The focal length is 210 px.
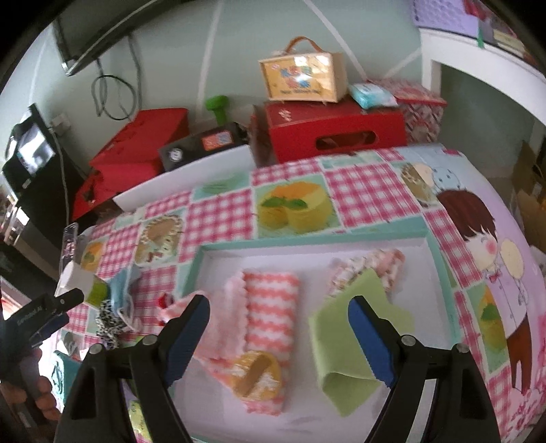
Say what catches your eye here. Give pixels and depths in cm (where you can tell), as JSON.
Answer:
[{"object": "round yellow sponge", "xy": [256, 375], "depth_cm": 15.4}, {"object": "rolled pink-and-white zigzag cloth", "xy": [270, 307], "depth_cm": 20.4}, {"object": "bottle", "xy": [82, 283]}, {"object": "flat light-green cloth", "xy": [341, 344], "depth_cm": 14.8}]

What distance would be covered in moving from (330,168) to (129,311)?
1.302 feet

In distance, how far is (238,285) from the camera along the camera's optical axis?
22.3 centimetres

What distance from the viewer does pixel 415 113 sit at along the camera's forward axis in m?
0.397

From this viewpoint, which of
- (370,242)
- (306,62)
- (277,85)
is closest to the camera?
(370,242)

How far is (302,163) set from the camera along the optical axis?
36.0 cm

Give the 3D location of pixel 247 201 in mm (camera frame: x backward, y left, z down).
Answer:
(-331, 47, -62)

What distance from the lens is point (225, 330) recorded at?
0.194 meters

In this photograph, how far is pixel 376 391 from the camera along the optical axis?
0.142 meters

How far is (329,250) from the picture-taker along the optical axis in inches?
9.47

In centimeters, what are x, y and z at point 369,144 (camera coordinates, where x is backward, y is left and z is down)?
(-41.4, -21.4, -22.1)

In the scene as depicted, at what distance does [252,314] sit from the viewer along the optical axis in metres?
0.207

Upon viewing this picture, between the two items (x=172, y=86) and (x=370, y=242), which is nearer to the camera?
(x=370, y=242)

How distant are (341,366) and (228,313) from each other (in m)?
0.122

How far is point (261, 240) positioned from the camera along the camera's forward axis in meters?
0.243

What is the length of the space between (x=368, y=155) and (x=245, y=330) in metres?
0.351

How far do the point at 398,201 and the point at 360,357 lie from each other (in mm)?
226

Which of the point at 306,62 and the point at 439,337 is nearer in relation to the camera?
the point at 439,337
